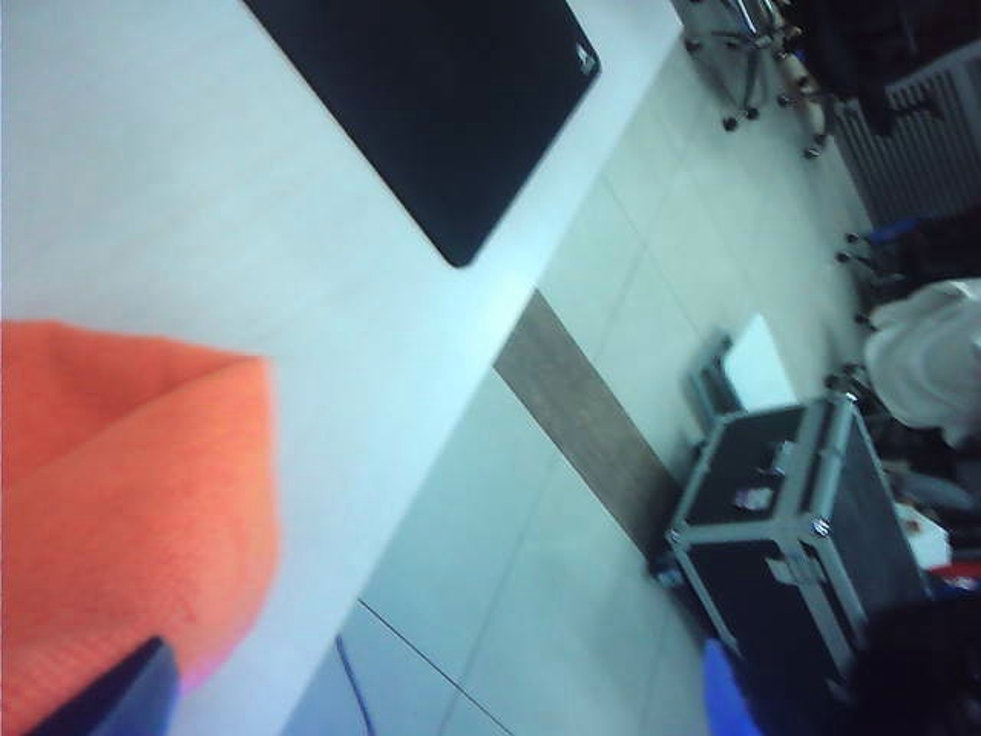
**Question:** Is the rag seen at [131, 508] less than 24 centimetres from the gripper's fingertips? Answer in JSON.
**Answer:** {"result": true}

